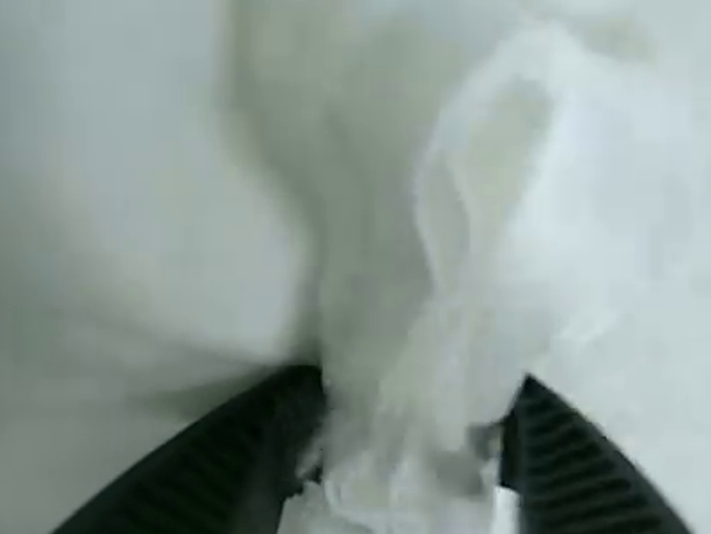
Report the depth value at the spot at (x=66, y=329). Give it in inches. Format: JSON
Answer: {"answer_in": 4.9}
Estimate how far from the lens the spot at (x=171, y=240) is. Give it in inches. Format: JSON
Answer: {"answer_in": 4.6}
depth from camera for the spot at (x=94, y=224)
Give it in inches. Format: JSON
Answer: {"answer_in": 4.5}
